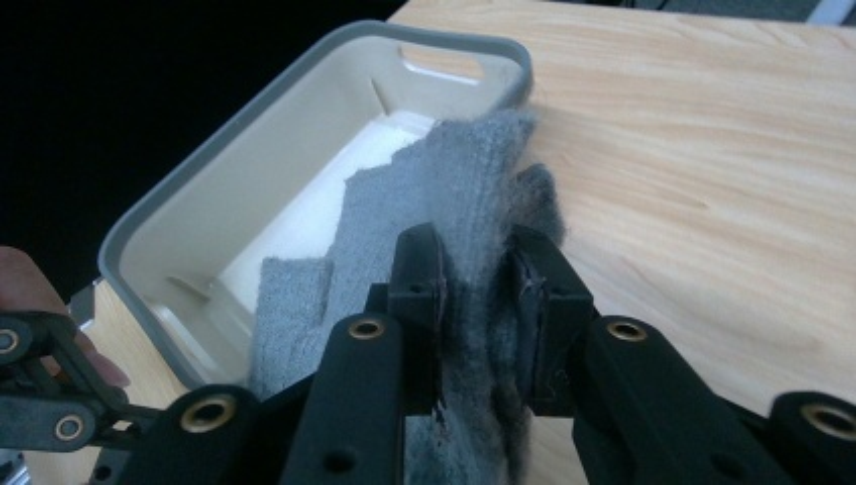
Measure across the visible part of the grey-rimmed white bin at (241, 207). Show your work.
Actual span ≈ 26.4 cm
Edge pixels: (148, 334), (450, 33)
Apparent span = √((450 - 148)² + (334 - 33)²) = 426 px
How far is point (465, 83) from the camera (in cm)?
32.8
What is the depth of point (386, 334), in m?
0.070
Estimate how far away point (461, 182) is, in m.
0.108
